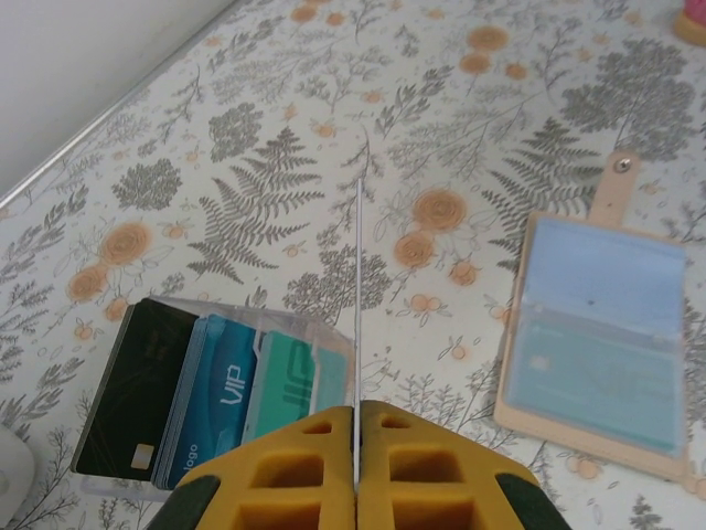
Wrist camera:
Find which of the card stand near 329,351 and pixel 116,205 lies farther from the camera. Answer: pixel 116,205
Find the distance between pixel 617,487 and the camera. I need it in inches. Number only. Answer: 9.3
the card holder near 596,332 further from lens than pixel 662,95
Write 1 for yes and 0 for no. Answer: 0
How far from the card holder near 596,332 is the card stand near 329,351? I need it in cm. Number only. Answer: 16.9
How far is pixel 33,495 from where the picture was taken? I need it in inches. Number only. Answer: 10.4
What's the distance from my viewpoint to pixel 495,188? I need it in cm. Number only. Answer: 34.1
